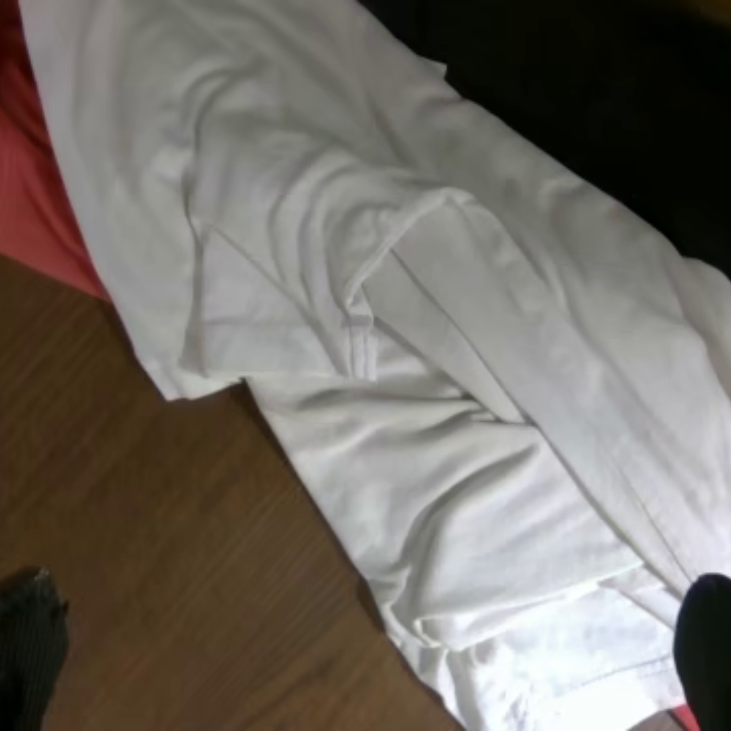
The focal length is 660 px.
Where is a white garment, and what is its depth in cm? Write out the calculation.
Pixel: (571, 439)
Edges: (356, 564), (630, 215)
Span in pixels = sqrt((630 - 356)^2 + (564 - 215)^2) = 444 px
Real span: about 19.9 cm
Distance = focal length * real span / span in pixels = 660 * 19.9 / 444 = 29.6 cm
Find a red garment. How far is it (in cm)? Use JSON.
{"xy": [7, 210], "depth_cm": 28.8}
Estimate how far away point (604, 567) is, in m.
0.285
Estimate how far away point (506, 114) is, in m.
0.309
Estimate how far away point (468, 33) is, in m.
0.310
